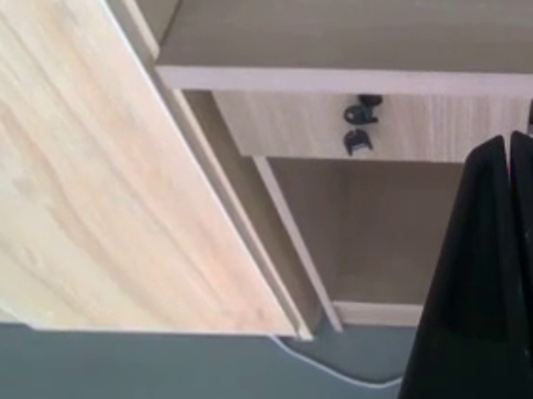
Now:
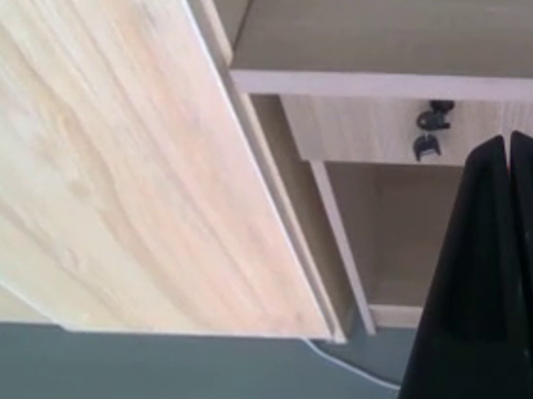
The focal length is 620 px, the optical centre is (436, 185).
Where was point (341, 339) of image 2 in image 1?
[307, 336]
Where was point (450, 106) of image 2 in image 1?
[378, 101]
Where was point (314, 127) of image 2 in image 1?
[249, 123]
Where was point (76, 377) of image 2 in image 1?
[45, 375]
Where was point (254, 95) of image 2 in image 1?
[186, 91]
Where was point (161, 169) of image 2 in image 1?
[103, 165]
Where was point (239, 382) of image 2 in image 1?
[205, 380]
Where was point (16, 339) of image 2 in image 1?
out of view
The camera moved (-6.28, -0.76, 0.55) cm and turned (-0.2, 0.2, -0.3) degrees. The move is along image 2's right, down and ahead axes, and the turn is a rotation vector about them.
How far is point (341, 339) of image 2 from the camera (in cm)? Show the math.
Same point in image 1: (307, 336)
Lens distortion: small
With the camera's turn undone = (307, 336) rotated by (0.2, -0.2, 0.3) degrees = (304, 333)
Disparity in x = 304 − 341 = -37 px
Pixels from centre = 304 − 436 = -132 px
Depth = (focal length × move right − pixels from centre × move ahead) / disparity = (620 × (-6.28) − (-132) × 0.55) / (-37) = (-3893.6 − (-72.6)) / (-37) = -3821 / (-37) = 103.3 cm
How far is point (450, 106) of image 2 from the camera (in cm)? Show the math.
Same point in image 1: (378, 101)
Lens distortion: small
With the camera's turn undone = (378, 101) rotated by (0.2, -0.2, 0.3) degrees = (376, 98)
Disparity in x = 376 − 450 = -74 px
Pixels from centre = 376 − 436 = -60 px
Depth = (focal length × move right − pixels from centre × move ahead) / disparity = (620 × (-6.28) − (-60) × 0.55) / (-74) = (-3893.6 − (-33)) / (-74) = -3860.6 / (-74) = 52.2 cm
